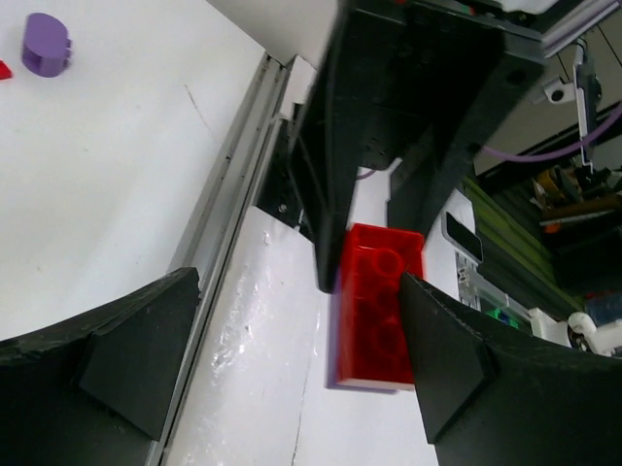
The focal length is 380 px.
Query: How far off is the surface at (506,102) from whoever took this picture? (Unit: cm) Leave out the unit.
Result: 15.3
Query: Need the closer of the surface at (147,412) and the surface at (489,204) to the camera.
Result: surface at (147,412)
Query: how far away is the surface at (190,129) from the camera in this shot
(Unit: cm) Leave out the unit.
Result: 53.1
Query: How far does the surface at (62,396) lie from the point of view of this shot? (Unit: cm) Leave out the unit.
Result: 7.1
